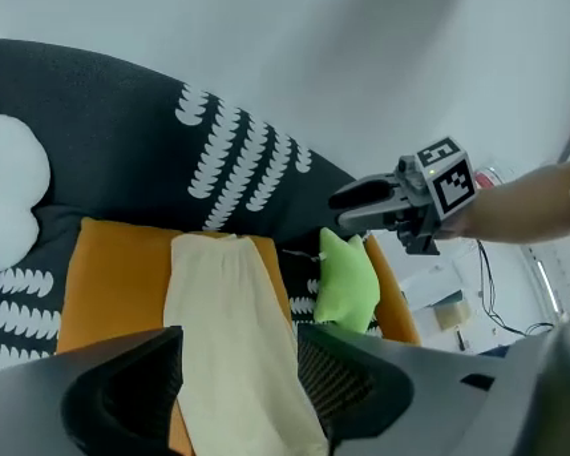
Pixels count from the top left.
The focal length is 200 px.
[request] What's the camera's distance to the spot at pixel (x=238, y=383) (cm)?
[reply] about 20.6 centimetres
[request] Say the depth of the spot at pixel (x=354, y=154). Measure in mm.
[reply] about 550 millimetres
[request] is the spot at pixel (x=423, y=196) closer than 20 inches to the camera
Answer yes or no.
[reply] yes
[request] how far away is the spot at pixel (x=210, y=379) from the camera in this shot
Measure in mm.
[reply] about 188 millimetres
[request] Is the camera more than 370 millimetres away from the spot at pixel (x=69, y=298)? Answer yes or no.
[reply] no
